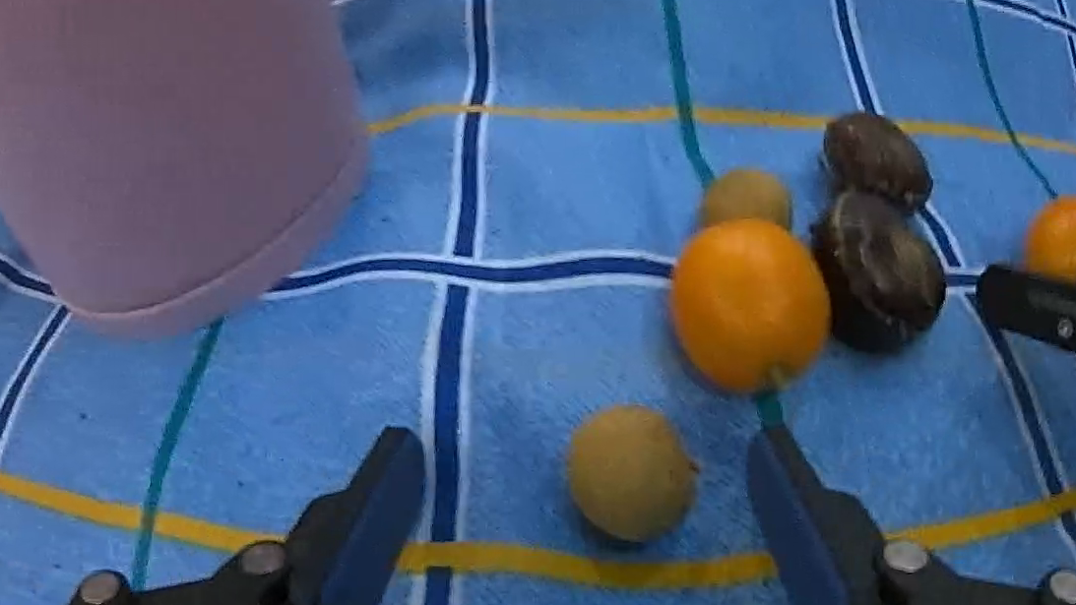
(1) Can I get the width of the small tan fruit? Measure in millimeters. No need to be exact.
Solution: 24
(2) Compute the depth of the blue checked cloth in camera coordinates. Measure in millimeters. No need to be exact.
Solution: 225
(3) The tall pink container — depth? Measure in millimeters. No need to be exact.
Solution: 93
